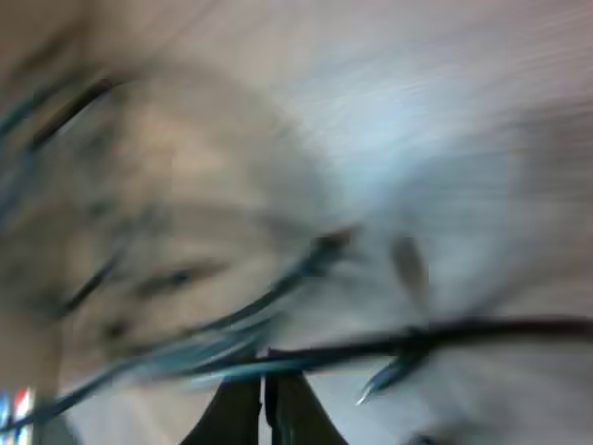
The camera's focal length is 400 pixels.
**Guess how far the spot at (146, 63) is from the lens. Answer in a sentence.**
From the viewpoint of this photo, the spot at (146, 63) is 45.6 cm away.

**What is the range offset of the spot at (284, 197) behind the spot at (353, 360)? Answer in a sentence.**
Along the viewing axis, the spot at (284, 197) lies beyond the spot at (353, 360) by 4.8 cm.

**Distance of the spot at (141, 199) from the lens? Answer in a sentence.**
From the lens, the spot at (141, 199) is about 44.5 cm away.

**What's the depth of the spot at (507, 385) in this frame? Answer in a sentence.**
The estimated depth of the spot at (507, 385) from the camera is 15.6 cm.

